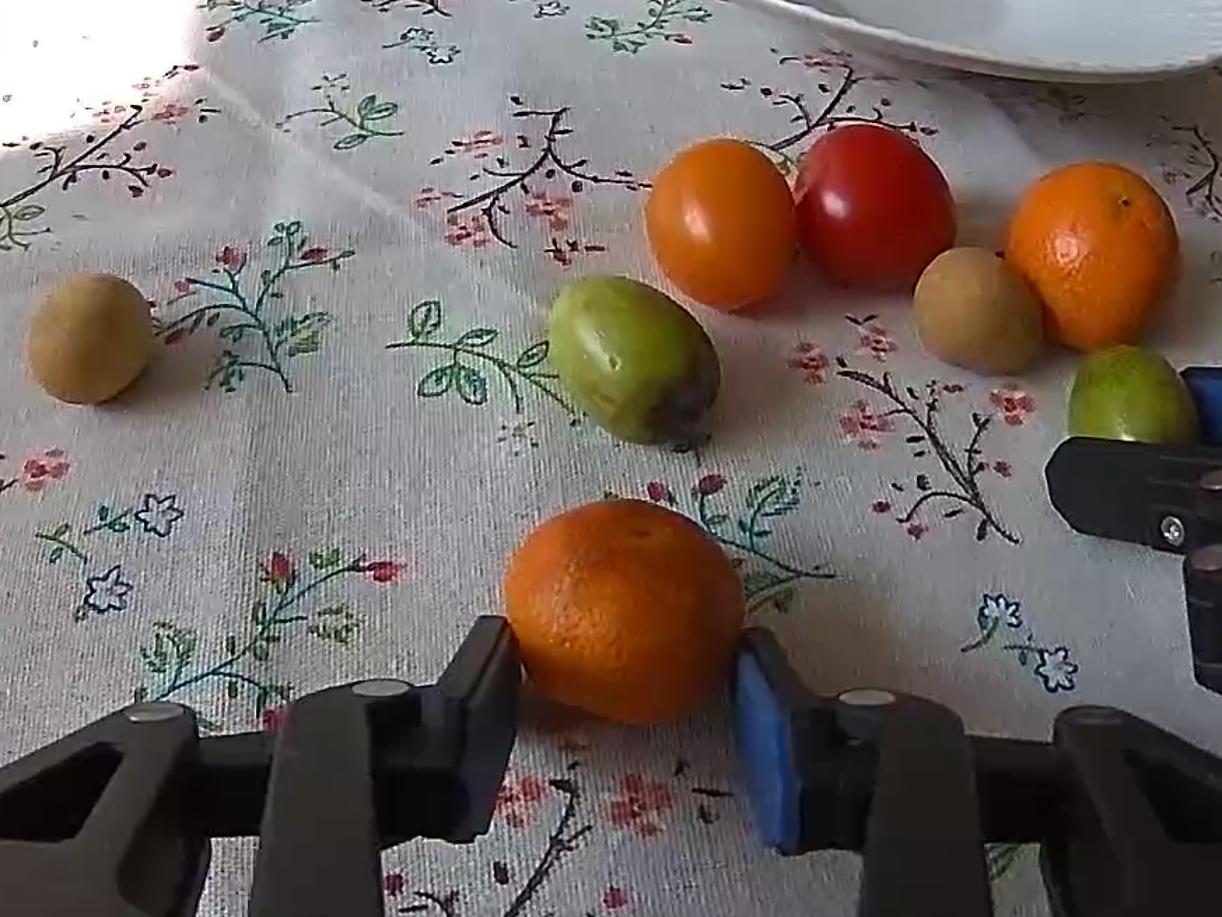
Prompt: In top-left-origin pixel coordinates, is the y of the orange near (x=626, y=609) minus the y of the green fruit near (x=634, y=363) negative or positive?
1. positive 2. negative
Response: 1. positive

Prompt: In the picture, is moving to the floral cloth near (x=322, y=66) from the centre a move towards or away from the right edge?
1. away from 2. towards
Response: 1. away from

